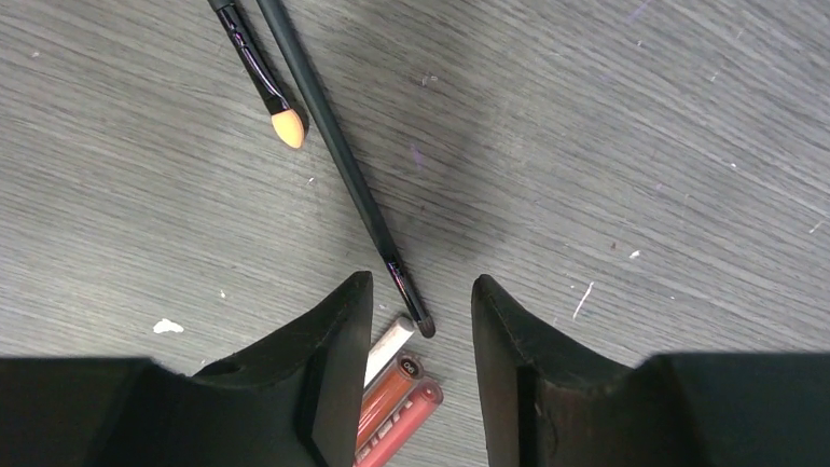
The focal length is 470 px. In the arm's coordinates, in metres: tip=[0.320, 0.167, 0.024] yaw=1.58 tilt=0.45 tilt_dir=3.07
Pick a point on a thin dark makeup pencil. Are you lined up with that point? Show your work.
Thin dark makeup pencil: pixel (391, 257)
Spot straight below the gripper: (418, 262)
Offset right in the picture: about -0.009 m
Offset up in the picture: about 0.003 m
Picture right, in the arm's axes = (cos(yaw), sin(yaw)) = (cos(1.58), sin(1.58)) = (-0.009, 1.000)
Picture up, in the arm's axes = (-sin(yaw), cos(yaw)) = (-1.000, -0.009)
Move = offset right * picture right + offset up * picture up = -0.009 * (-0.009, 1.000) + 0.003 * (-1.000, -0.009) = (-0.003, -0.009) m
New position = tip + move = (0.320, 0.167) + (-0.003, -0.009) = (0.317, 0.158) m
Length of the move = sqrt((-0.003)^2 + (-0.009)^2) = 0.009 m
Lined up (within 0.02 m)? 0.009 < 0.02, so yes
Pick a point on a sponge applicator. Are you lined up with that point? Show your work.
Sponge applicator: pixel (287, 122)
Spot straight below the gripper: (418, 262)
Offset right in the picture: about -0.037 m
Offset up in the picture: about 0.050 m
Picture right, in the arm's axes = (cos(yaw), sin(yaw)) = (cos(1.58), sin(1.58)) = (-0.009, 1.000)
Picture up, in the arm's axes = (-sin(yaw), cos(yaw)) = (-1.000, -0.009)
Move = offset right * picture right + offset up * picture up = -0.037 * (-0.009, 1.000) + 0.050 * (-1.000, -0.009) = (-0.050, -0.037) m
New position = tip + move = (0.320, 0.167) + (-0.050, -0.037) = (0.270, 0.130) m
Length of the move = sqrt((-0.050)^2 + (-0.037)^2) = 0.062 m
Lined up (within 0.02 m)? 0.062 >= 0.02, so no
